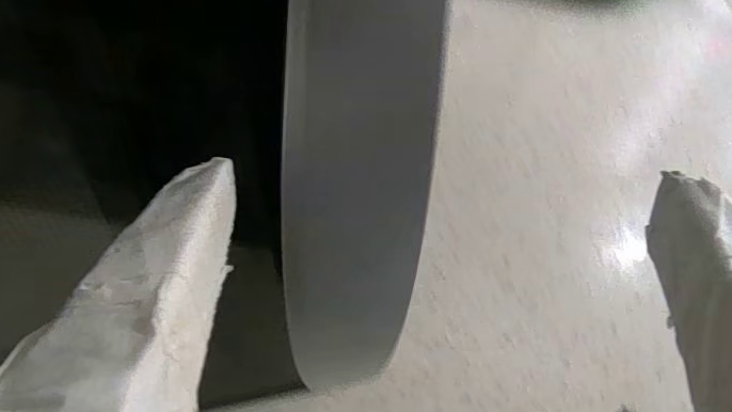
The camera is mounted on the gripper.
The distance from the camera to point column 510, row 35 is 426 millimetres.
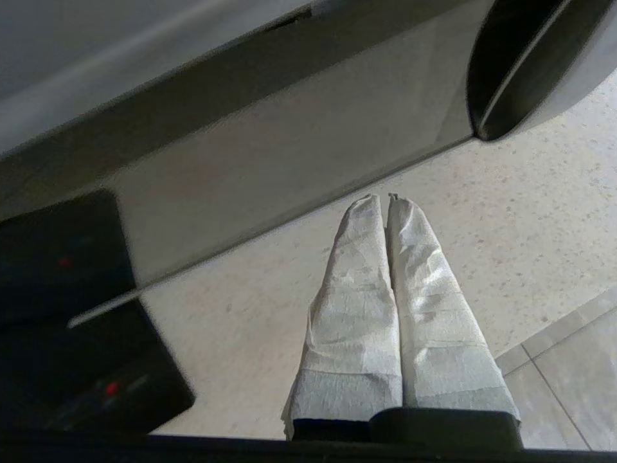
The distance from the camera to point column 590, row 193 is 312 millimetres.
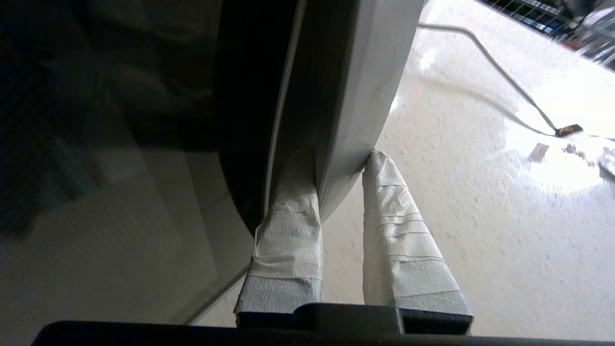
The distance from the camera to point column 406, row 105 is 385 millimetres.
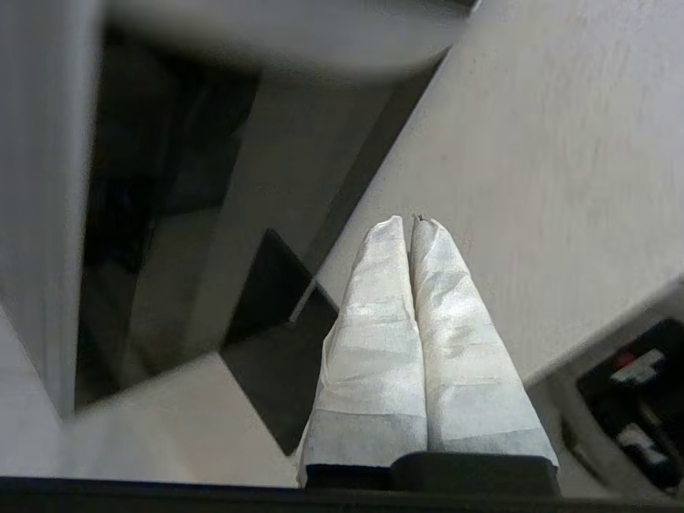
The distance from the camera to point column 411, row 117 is 376 millimetres.
